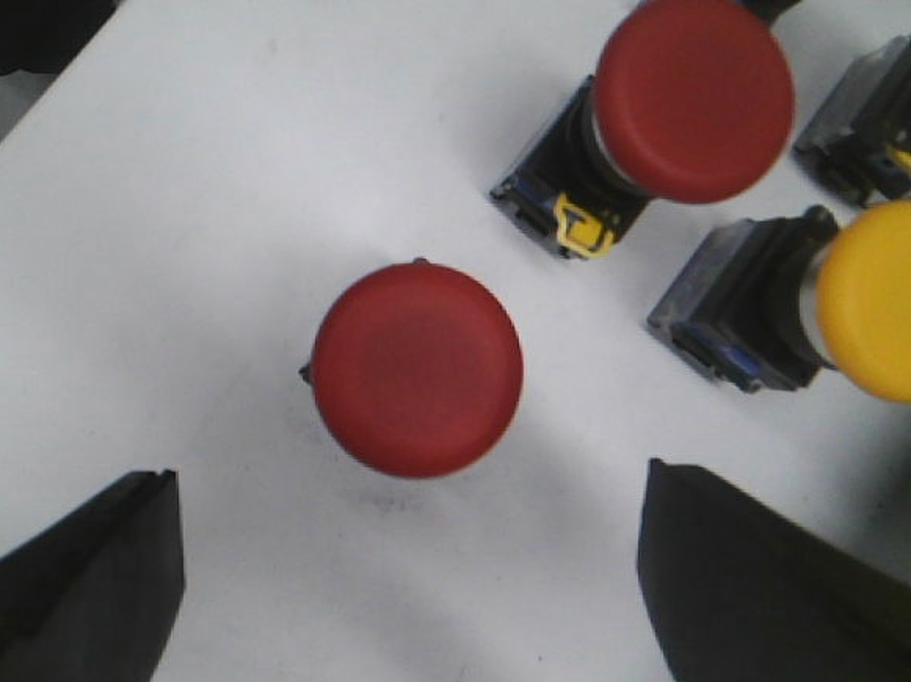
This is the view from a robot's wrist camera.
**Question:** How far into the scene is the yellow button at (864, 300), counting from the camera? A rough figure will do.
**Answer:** 14 centimeters

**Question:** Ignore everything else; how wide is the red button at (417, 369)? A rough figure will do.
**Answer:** 4 centimeters

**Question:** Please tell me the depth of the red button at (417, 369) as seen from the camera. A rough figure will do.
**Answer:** 13 centimeters

